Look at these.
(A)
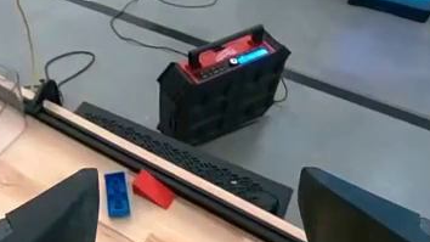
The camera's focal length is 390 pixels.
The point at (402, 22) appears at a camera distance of 2.5 m.
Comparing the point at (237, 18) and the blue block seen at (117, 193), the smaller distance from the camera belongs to the blue block seen at (117, 193).
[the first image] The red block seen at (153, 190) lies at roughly 0.6 m from the camera.
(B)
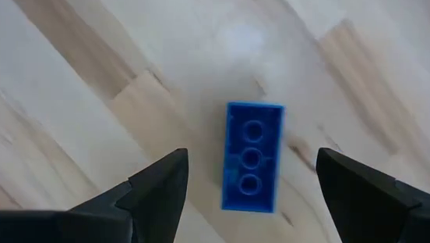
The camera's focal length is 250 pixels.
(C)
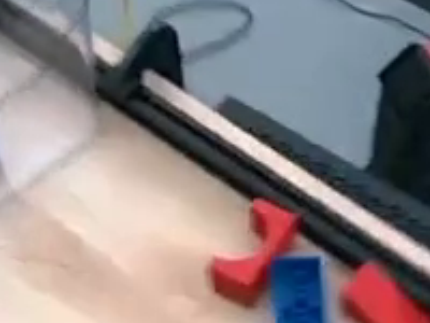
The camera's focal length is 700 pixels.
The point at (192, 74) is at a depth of 1.8 m.
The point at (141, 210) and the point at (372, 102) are 1.3 m apart.
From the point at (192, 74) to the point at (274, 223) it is 1.4 m.
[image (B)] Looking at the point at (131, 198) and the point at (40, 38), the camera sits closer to the point at (131, 198).
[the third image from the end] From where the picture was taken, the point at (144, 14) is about 2.3 m away.
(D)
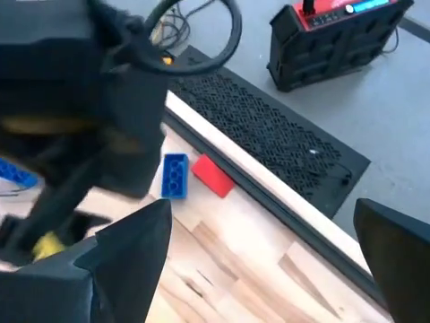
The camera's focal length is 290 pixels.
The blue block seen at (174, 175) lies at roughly 0.4 m from the camera.
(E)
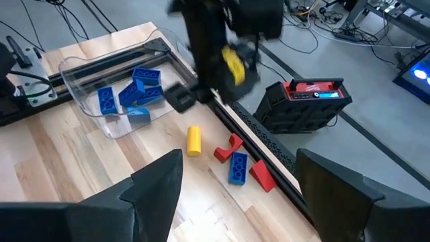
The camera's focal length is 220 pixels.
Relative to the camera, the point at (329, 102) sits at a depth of 1.3 m.
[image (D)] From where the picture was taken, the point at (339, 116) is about 1.3 m away.
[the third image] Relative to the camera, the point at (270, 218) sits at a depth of 0.5 m.
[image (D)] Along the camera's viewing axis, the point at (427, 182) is 1.2 m out.
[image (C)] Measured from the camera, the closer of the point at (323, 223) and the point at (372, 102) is the point at (323, 223).
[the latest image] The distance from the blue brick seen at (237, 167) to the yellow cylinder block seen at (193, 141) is 0.1 m.
